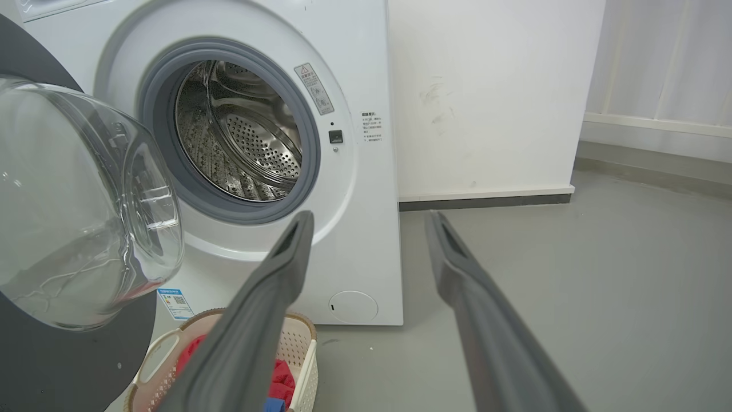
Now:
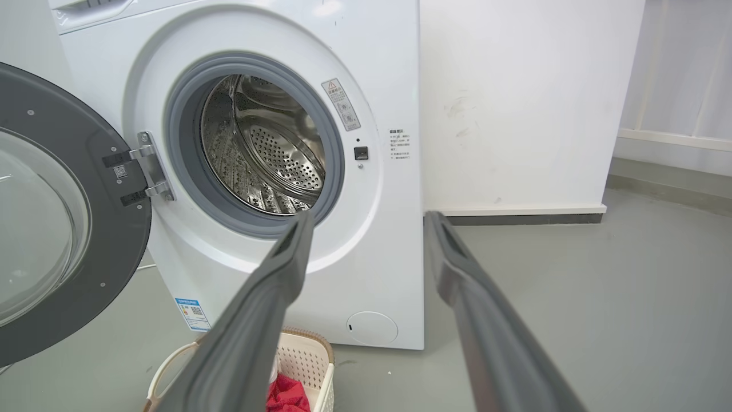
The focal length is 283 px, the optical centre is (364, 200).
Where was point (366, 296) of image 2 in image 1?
[347, 276]
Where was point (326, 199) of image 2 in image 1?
[304, 183]
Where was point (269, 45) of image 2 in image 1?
[241, 30]
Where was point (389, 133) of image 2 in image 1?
[361, 115]
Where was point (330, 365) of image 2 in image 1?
[312, 341]
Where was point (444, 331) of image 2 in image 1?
[422, 307]
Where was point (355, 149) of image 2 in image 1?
[330, 132]
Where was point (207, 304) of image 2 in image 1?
[189, 293]
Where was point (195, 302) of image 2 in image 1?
[178, 291]
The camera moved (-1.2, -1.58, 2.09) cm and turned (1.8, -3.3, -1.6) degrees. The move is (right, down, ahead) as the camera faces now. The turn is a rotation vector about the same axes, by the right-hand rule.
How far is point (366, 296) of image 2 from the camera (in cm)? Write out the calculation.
Match in image 1: (347, 276)
Lens distortion: small
Corrected for the turn = (347, 276) rotated by (-1.8, 3.3, 1.6) degrees = (361, 285)
Shift in y = 285 - 296 = -11 px
Pixels from centre = 285 - 200 = 85 px
Depth = (focal length * move down - pixels from centre * move ahead) / shift = (283 * (-1.58) - 85 * 2.09) / (-11) = (-447.14 - 177.65) / (-11) = -624.79 / (-11) = 56.8 cm
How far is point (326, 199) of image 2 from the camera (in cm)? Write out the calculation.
Match in image 1: (304, 183)
Lens distortion: small
Corrected for the turn = (304, 183) rotated by (-1.8, 3.3, 1.6) degrees = (321, 191)
Shift in y = 191 - 199 = -8 px, too small to triangulate
Depth by eye ≈ 51.0 cm
